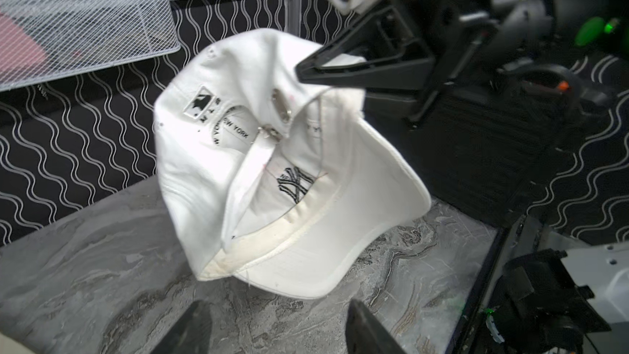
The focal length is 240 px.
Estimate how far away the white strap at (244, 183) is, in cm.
19.7
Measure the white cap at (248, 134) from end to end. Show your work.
True size ≈ 24.3 cm
Edge pixels: (198, 54), (341, 279)
Size in pixels = √((341 - 198)² + (279 - 54)²) = 267 px
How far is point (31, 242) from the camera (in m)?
0.511
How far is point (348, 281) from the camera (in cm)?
44.3
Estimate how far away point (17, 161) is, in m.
0.491
